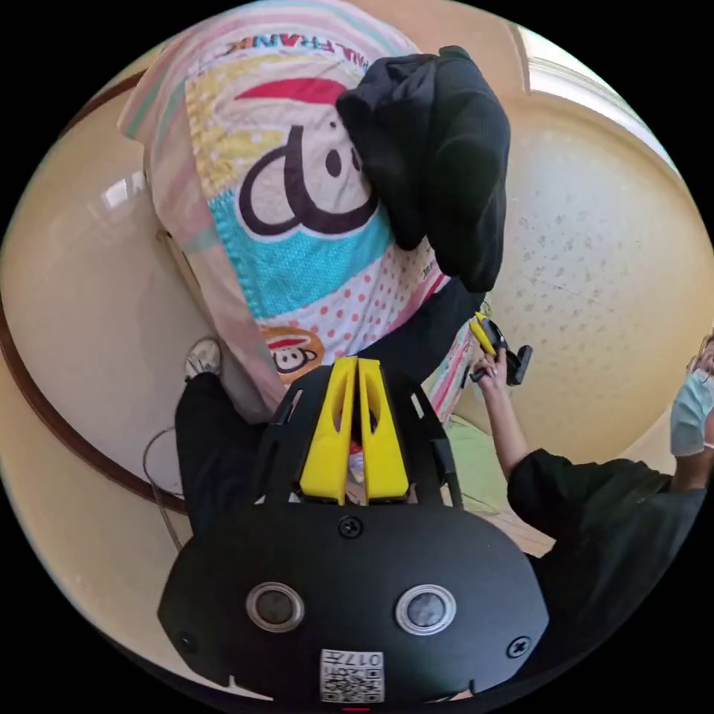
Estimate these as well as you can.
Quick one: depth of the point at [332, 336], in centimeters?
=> Somewhere near 25.8 cm.
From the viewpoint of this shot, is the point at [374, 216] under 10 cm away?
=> No.
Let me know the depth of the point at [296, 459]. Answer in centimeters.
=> I'd say 6.8 cm.
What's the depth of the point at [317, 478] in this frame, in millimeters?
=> Somewhere near 64 mm.
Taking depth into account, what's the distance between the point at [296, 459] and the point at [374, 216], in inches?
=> Estimated: 10.0 in.
